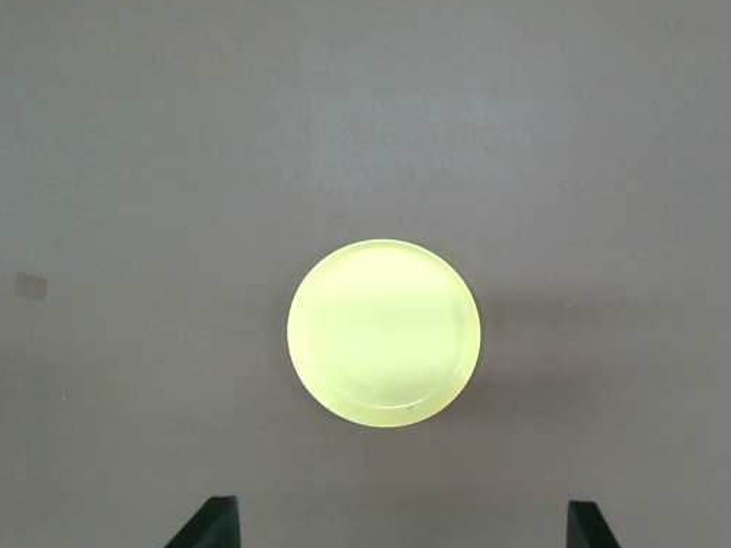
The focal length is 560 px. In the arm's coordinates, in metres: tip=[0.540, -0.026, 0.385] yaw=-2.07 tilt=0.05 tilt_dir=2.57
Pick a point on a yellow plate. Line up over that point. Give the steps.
Yellow plate: pixel (381, 320)
Going straight down, the gripper lands at: (431, 306)
Offset right in the image ≈ -0.050 m
Offset up in the image ≈ -0.013 m
Image right, in the arm's axes = (cos(yaw), sin(yaw)) = (cos(-2.07), sin(-2.07)) = (-0.479, -0.878)
Image up, in the arm's axes = (-sin(yaw), cos(yaw)) = (0.878, -0.479)
Move = offset right × image right + offset up × image up = -0.050 × (-0.479, -0.878) + (-0.013) × (0.878, -0.479) = (0.013, 0.050) m
Goal = tip + move = (0.540, -0.026) + (0.013, 0.050) = (0.553, 0.024) m
Length of the move = √(0.013² + 0.050²) = 0.052 m
Already lined up (within 0.02 m)? 0.052 ≥ 0.02, so no
